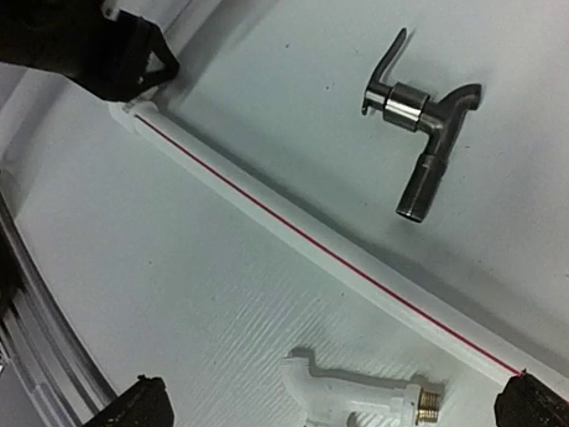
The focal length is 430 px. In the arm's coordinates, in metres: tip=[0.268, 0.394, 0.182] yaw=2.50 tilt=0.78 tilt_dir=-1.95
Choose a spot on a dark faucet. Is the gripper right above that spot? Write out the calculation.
Dark faucet: pixel (423, 123)
Where the gripper would land: (407, 345)
Error right in the image: about 0.019 m
Error up in the image: about 0.148 m
Image right, in the arm's axes = (cos(yaw), sin(yaw)) = (cos(2.50), sin(2.50)) = (-0.801, 0.598)
Image up, in the arm's axes = (-sin(yaw), cos(yaw)) = (-0.598, -0.801)
Move = error right * image right + error up * image up = 0.019 * (-0.801, 0.598) + 0.148 * (-0.598, -0.801) = (-0.104, -0.107) m
New position = tip + move = (0.268, 0.394) + (-0.104, -0.107) = (0.164, 0.287) m
Length of the move = sqrt((-0.104)^2 + (-0.107)^2) = 0.149 m
Lined up (within 0.02 m)? 0.149 >= 0.02, so no
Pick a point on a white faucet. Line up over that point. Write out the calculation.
White faucet: pixel (343, 407)
Where the gripper would land: (407, 345)
Error right in the image: about -0.040 m
Error up in the image: about -0.040 m
Image right, in the arm's axes = (cos(yaw), sin(yaw)) = (cos(2.50), sin(2.50)) = (-0.801, 0.598)
Image up, in the arm's axes = (-sin(yaw), cos(yaw)) = (-0.598, -0.801)
Move = error right * image right + error up * image up = -0.040 * (-0.801, 0.598) + (-0.040) * (-0.598, -0.801) = (0.056, 0.008) m
New position = tip + move = (0.268, 0.394) + (0.056, 0.008) = (0.324, 0.402) m
Length of the move = sqrt(0.056^2 + 0.008^2) = 0.057 m
Already lined up (within 0.02 m)? 0.057 >= 0.02, so no
